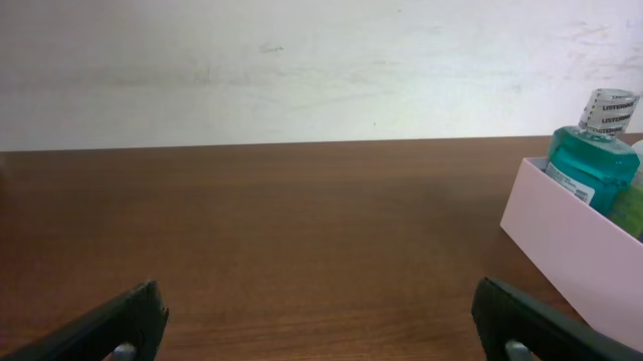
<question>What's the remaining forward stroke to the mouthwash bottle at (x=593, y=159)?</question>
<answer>194 mm.</answer>
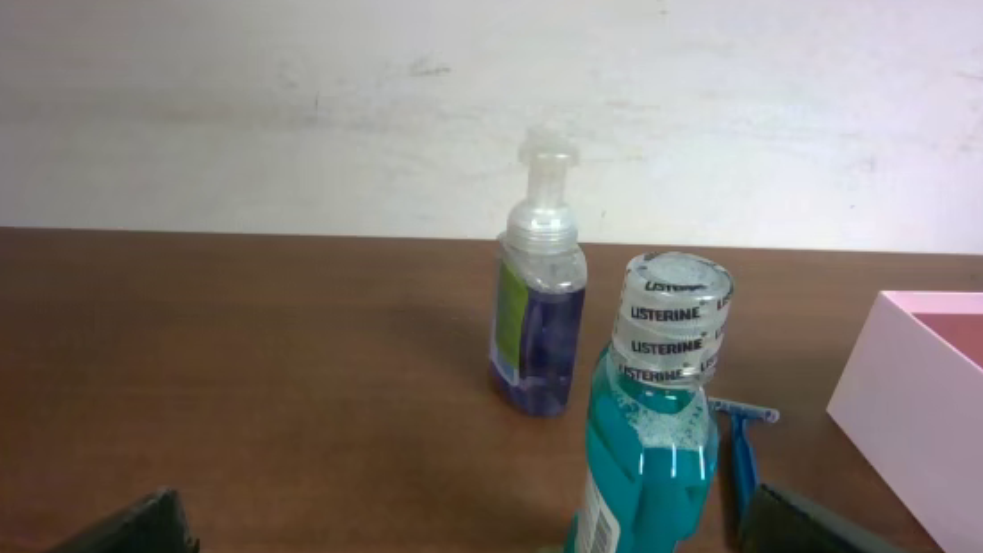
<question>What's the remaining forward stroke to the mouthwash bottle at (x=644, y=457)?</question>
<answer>65 mm.</answer>
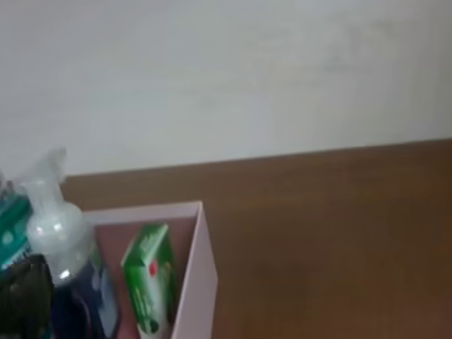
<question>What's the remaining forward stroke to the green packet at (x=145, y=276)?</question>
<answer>161 mm.</answer>
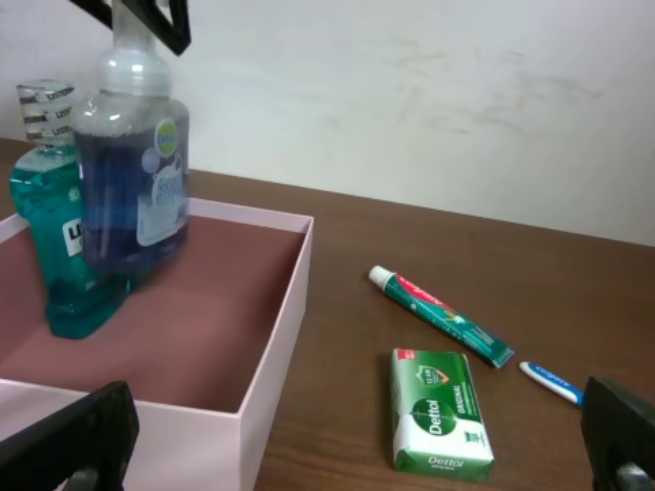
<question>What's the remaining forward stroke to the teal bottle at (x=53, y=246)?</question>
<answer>183 mm.</answer>
